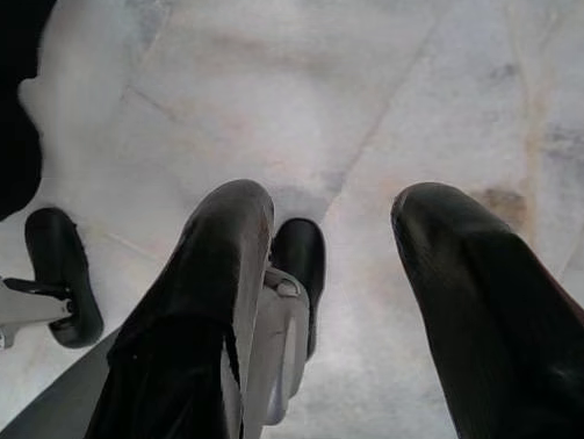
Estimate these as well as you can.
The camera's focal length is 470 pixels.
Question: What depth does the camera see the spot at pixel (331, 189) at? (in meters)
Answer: It's roughly 0.633 metres from the lens.

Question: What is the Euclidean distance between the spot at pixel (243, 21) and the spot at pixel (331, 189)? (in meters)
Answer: About 0.253 metres apart.

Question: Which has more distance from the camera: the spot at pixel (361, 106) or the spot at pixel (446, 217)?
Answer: The spot at pixel (361, 106) is the more distant one.

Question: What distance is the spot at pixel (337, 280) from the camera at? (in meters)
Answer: That's 0.644 metres.

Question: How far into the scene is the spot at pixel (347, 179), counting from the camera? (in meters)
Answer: 0.632 metres.

